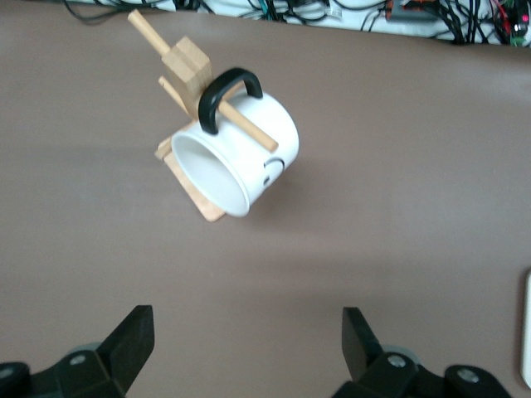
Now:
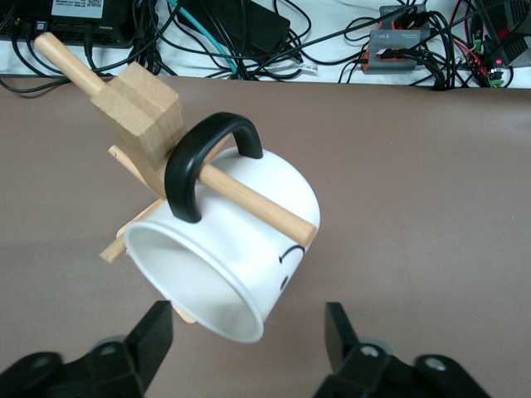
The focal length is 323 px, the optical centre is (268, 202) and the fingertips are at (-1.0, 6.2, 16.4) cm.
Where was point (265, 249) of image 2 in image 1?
[253, 155]
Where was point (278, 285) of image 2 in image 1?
[262, 181]
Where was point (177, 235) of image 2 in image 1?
[203, 142]
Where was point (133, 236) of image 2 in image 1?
[177, 142]
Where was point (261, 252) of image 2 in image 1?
[250, 156]
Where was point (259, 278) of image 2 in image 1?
[249, 173]
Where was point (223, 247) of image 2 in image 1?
[229, 151]
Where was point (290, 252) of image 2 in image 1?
[272, 162]
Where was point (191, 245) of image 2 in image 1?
[210, 148]
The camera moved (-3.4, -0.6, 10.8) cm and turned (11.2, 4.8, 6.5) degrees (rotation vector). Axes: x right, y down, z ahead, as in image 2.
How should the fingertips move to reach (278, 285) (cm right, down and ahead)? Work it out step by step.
In image 1: (262, 181)
Lens distortion: small
Corrected for the turn = (262, 181) rotated by (-11.2, -4.8, -6.5) degrees = (236, 247)
Disparity in x = 236 − 278 = -42 px
Pixels from centre = 236 − 268 = -32 px
Depth = (focal length × move right − pixels from centre × move ahead) ÷ disparity = (323 × (-3.4) − (-32) × 10.8) ÷ (-42) = (-1098.2 − (-345.6)) ÷ (-42) = -752.6 ÷ (-42) = 17.9 cm
Right of the camera = (x − centre x) × depth ÷ focal length = (278 − 268) × 17.9 ÷ 323 = 0.6 cm
Down from the camera = (y − centre y) × depth ÷ focal length = (285 − 202) × 17.9 ÷ 323 = 4.6 cm
From the fingertips = (right, down, depth) − fingertips = (0.6, 4.6, 17.9) − (-1.0, 6.2, 16.4) = (1.6, -1.6, 1.5) cm
Between the fingers? no
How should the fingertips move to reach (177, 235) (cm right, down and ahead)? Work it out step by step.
In image 1: (203, 142)
Lens distortion: small
Corrected for the turn = (203, 142) rotated by (-11.2, -4.8, -6.5) degrees = (173, 214)
Disparity in y = 214 − 235 = -21 px
Pixels from centre = 214 − 202 = 12 px
Depth = (focal length × move down − pixels from centre × move ahead) ÷ disparity = (323 × (-0.6) − 12 × 10.8) ÷ (-21) = (-193.8 − 129.6) ÷ (-21) = -323.4 ÷ (-21) = 15.4 cm
Right of the camera = (x − centre x) × depth ÷ focal length = (177 − 268) × 15.4 ÷ 323 = -4.3 cm
Down from the camera = (y − centre y) × depth ÷ focal length = (235 − 202) × 15.4 ÷ 323 = 1.6 cm
From the fingertips = (right, down, depth) − fingertips = (-4.3, 1.6, 15.4) − (-1.0, 6.2, 16.4) = (-3.3, -4.6, -1.0) cm
Between the fingers? no
